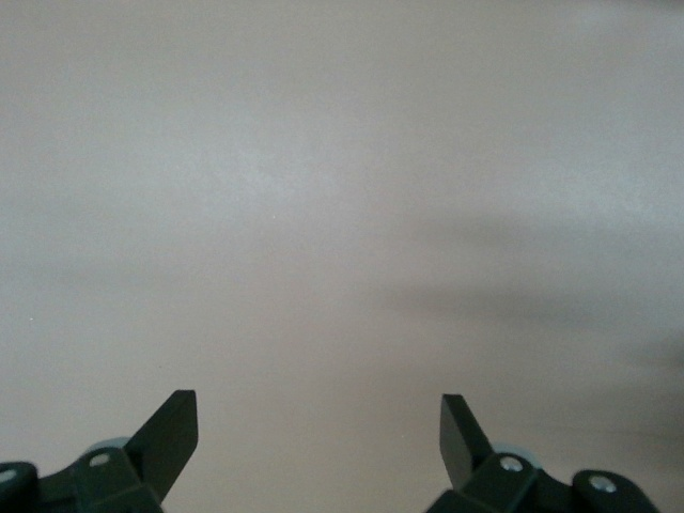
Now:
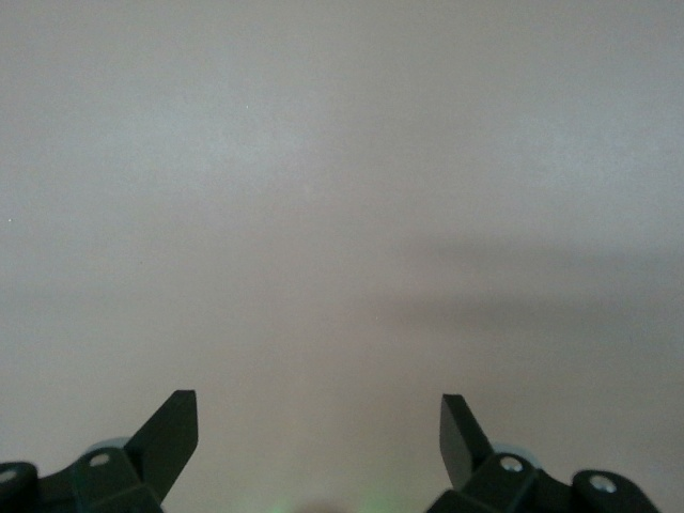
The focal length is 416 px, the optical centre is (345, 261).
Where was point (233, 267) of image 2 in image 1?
[253, 379]
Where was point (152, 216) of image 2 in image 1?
[172, 323]
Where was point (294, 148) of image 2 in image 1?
[321, 261]
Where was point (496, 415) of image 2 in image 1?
out of view
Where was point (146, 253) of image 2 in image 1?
[165, 360]
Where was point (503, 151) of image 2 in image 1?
[546, 273]
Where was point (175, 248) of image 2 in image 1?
[195, 357]
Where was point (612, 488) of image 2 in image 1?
on the gripper
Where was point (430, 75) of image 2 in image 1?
[468, 192]
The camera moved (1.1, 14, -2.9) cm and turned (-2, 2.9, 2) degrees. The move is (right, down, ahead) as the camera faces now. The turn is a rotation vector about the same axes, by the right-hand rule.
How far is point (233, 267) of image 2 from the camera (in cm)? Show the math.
In image 1: (253, 379)
Lens distortion: small
With the camera's turn undone = (253, 379) rotated by (2, -2.9, -2) degrees = (236, 368)
Disparity in y = 368 - 267 = 101 px
Pixels from centre = 368 - 261 = 107 px
Depth = (focal length · move down - pixels from centre · move ahead) / disparity = (416 · 14 - 107 · (-2.9)) / 101 = (5824 - (-310.3)) / 101 = 6134.3 / 101 = 60.7 cm
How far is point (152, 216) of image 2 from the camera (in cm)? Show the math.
In image 1: (172, 323)
Lens distortion: small
With the camera's turn undone = (172, 323) rotated by (2, -2.9, -2) degrees = (150, 316)
Disparity in y = 316 - 216 = 100 px
Pixels from centre = 316 - 261 = 55 px
Depth = (focal length · move down - pixels from centre · move ahead) / disparity = (416 · 14 - 55 · (-2.9)) / 100 = (5824 - (-159.5)) / 100 = 5983.5 / 100 = 59.8 cm
